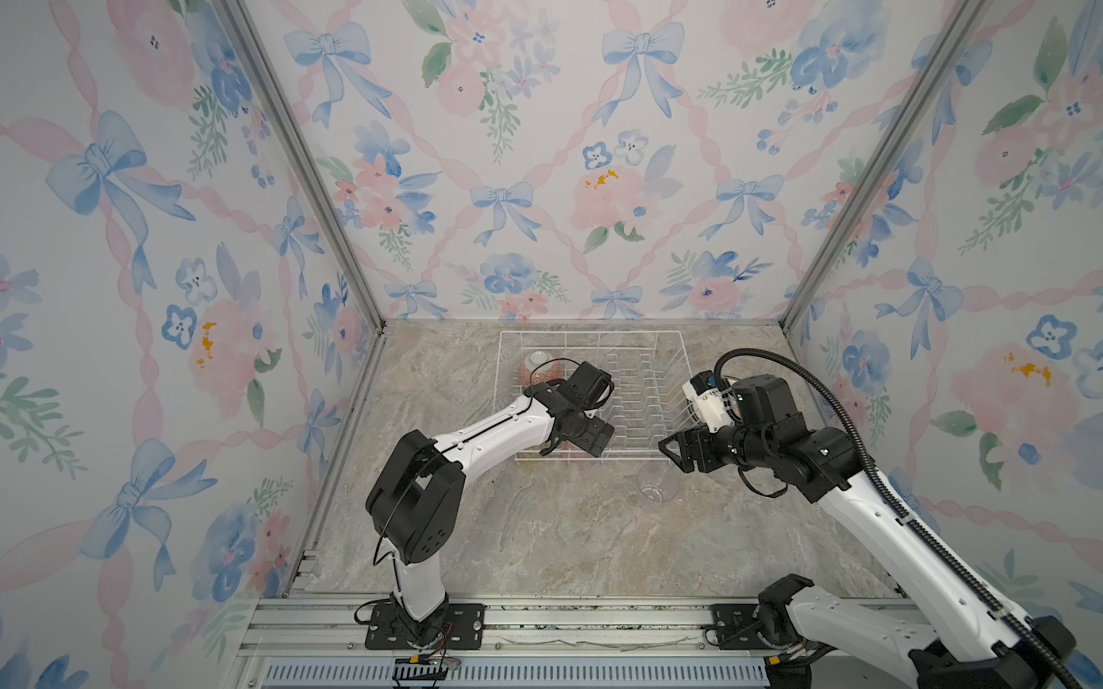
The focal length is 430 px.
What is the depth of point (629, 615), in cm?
77.4
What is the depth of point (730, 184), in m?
0.954
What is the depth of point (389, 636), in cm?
74.2
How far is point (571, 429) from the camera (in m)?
0.672
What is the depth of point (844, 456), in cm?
49.6
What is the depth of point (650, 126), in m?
0.862
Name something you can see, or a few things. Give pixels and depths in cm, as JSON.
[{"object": "clear drinking glass", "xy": [660, 483], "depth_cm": 89.4}]
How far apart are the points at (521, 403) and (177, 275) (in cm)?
50.4
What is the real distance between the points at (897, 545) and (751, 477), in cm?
50.8
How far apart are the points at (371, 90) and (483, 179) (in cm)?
25.7
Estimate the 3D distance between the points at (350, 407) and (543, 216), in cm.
68.6
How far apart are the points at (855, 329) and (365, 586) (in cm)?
118.2
